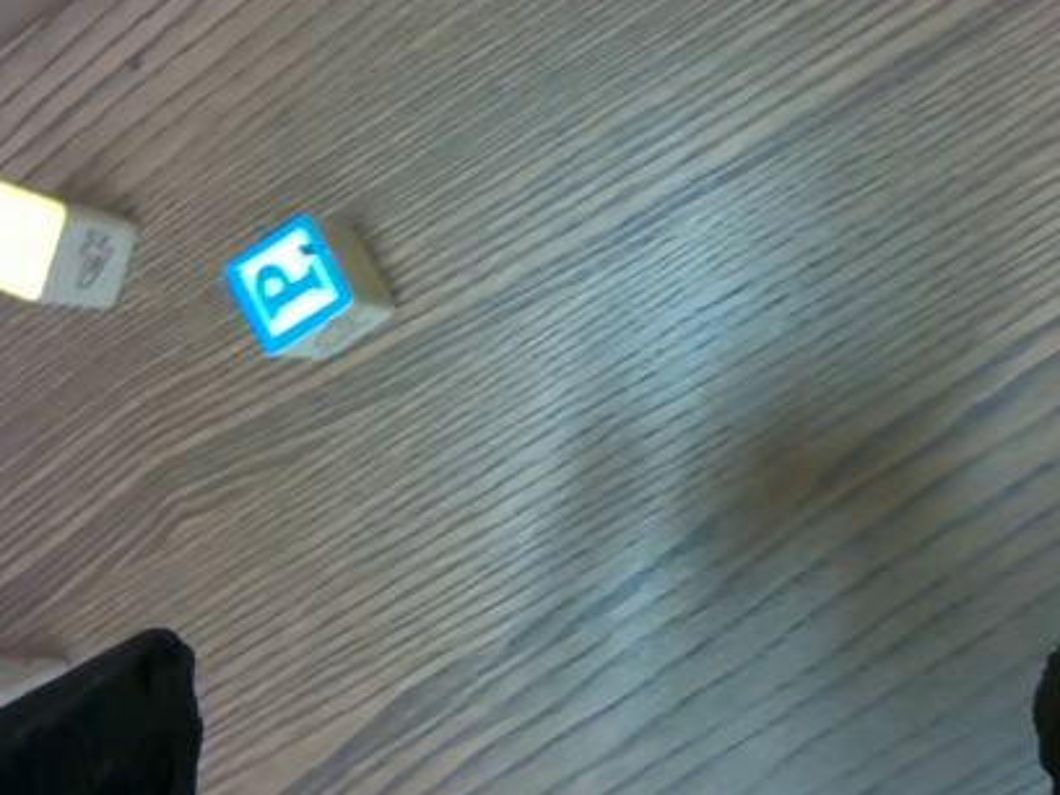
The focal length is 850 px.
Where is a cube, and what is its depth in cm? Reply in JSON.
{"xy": [48, 248], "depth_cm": 24.4}
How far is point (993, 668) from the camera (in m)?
0.233
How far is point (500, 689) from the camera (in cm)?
25.4
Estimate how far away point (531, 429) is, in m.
0.253
